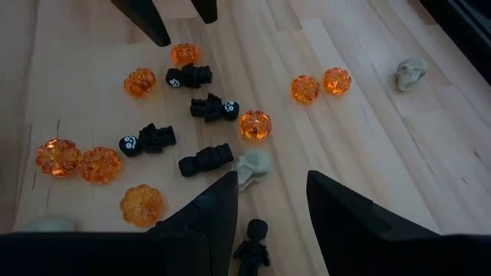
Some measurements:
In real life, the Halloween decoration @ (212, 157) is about 3 centimeters long.
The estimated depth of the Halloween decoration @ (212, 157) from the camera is 16 centimeters.
